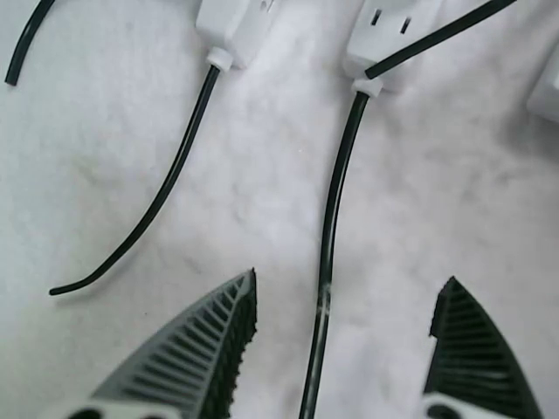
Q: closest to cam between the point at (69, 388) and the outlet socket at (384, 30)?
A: the outlet socket at (384, 30)
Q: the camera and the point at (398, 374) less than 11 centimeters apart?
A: nope
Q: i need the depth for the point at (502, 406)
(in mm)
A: 73 millimeters
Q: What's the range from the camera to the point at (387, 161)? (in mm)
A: 152 millimeters
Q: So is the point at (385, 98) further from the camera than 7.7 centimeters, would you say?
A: yep
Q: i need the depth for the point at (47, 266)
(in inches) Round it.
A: 7 inches
